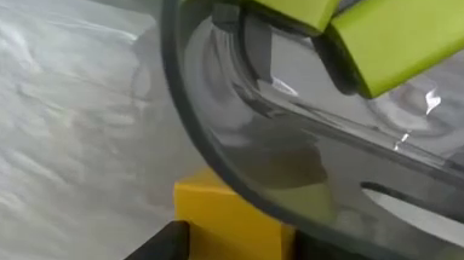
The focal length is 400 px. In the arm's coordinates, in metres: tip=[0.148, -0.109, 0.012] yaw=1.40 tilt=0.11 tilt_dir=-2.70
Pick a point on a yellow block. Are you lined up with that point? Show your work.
Yellow block: at (242, 259)
Where the gripper would land: (242, 236)
Gap right in the picture ≈ -0.001 m
Gap up in the picture ≈ -0.002 m
Picture right, in the arm's axes = (cos(yaw), sin(yaw)) = (cos(1.40), sin(1.40)) = (0.170, 0.985)
Picture up, in the arm's axes = (-sin(yaw), cos(yaw)) = (-0.985, 0.170)
Move = gap right × picture right + gap up × picture up = -0.001 × (0.170, 0.985) + (-0.002) × (-0.985, 0.170) = (0.002, -0.001) m
Target = tip + move = (0.148, -0.109) + (0.002, -0.001) = (0.150, -0.110) m
Distance to move = √(0.002² + (-0.001)²) = 0.002 m
Lined up (within 0.02 m)? 0.002 < 0.02, so yes
